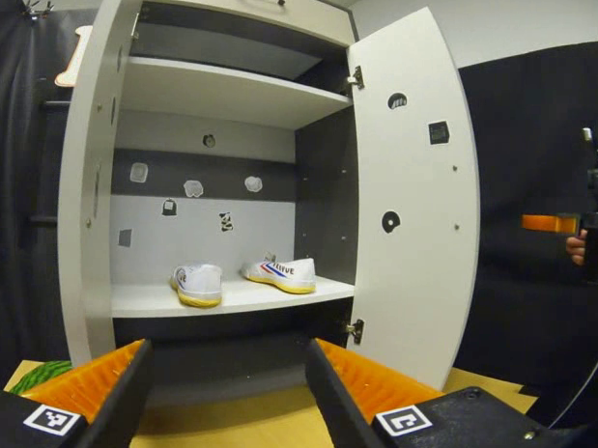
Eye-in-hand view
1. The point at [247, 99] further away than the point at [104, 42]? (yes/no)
Yes.
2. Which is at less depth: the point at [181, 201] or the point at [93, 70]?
The point at [93, 70].
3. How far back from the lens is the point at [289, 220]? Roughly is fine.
847 mm.
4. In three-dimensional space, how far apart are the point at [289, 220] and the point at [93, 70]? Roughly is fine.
719 mm.
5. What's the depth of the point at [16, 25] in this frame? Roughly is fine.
475 mm.
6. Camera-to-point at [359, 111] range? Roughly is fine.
591 mm.
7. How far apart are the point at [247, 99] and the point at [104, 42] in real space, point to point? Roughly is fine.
491 mm.
